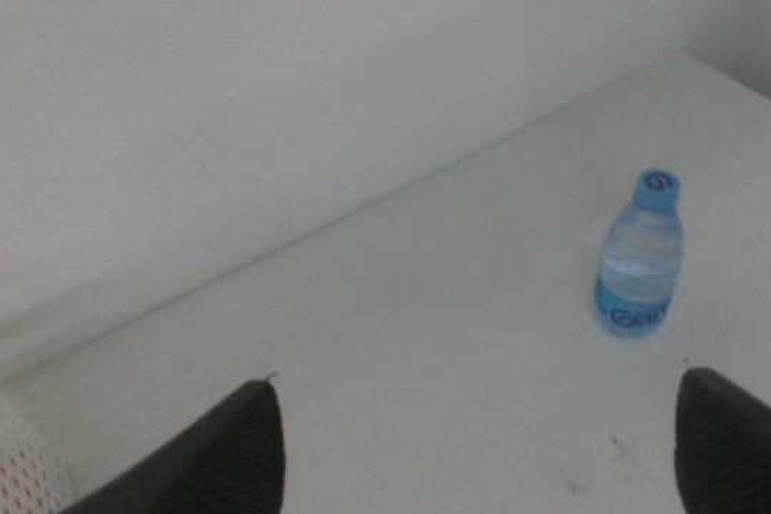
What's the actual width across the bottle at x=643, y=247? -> 59 mm
